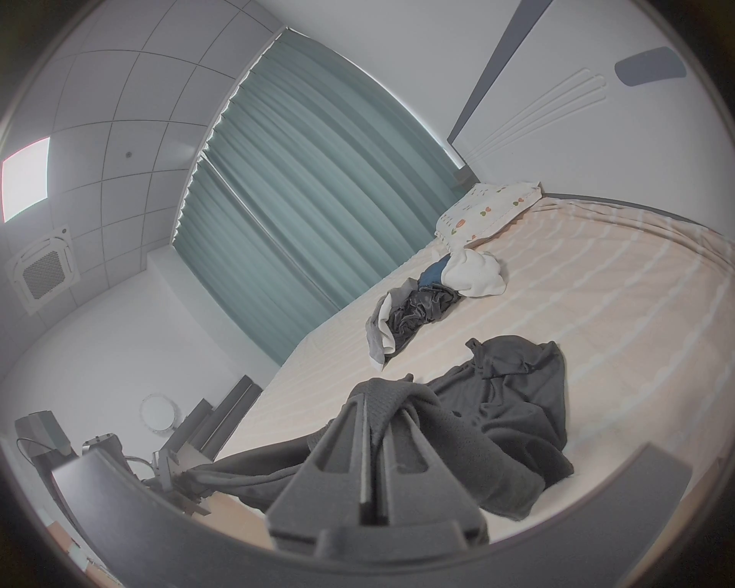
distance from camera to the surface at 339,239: 180.4 centimeters
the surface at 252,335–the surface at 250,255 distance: 132.4 centimeters
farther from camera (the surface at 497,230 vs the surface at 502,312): the surface at 497,230
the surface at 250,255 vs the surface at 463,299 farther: the surface at 250,255
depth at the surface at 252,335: 274.1 centimeters
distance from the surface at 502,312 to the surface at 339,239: 162.2 centimeters
